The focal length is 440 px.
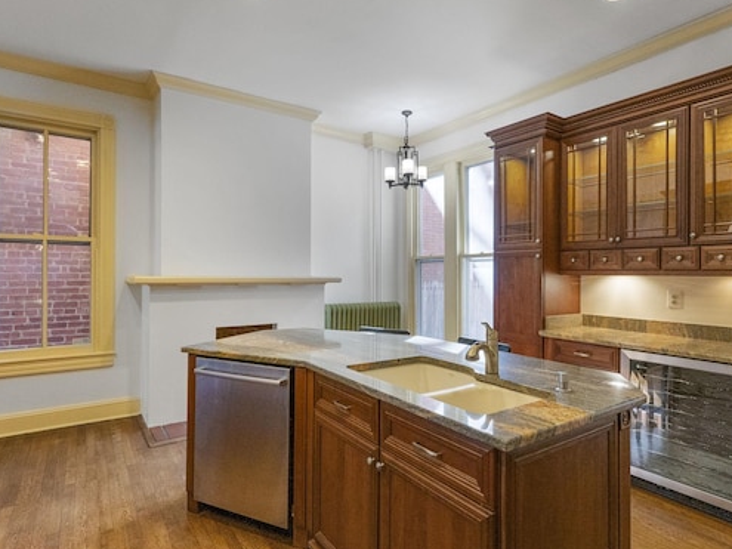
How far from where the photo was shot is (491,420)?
1.29 m

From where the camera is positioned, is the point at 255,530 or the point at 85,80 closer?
the point at 255,530

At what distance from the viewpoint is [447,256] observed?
17.1 feet

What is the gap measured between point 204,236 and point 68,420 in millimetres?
1955

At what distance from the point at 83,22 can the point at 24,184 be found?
1.51 meters

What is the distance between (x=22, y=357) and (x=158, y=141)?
6.98ft

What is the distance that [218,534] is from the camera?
224 centimetres

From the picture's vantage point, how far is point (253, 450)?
7.31ft

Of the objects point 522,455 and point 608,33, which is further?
point 608,33

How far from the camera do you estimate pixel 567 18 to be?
2.99 metres

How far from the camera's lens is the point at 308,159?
15.1 feet

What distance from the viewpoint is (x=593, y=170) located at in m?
3.47

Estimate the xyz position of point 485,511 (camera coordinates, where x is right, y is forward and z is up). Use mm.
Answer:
(327, 1222, -650)

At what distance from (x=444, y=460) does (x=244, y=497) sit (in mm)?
1385

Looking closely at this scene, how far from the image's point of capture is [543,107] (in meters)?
4.11

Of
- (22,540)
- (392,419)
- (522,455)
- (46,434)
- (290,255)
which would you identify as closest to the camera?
(522,455)

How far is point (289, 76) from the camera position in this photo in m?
3.79

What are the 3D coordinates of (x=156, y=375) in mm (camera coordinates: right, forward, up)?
(-1796, 3664, -857)

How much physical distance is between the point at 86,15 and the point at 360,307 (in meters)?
3.78

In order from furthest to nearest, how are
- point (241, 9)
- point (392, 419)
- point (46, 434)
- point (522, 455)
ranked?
point (46, 434)
point (241, 9)
point (392, 419)
point (522, 455)

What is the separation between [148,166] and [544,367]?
3804mm

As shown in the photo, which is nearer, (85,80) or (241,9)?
(241,9)

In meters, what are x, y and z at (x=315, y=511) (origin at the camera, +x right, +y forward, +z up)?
(-0.24, 2.03, -1.10)
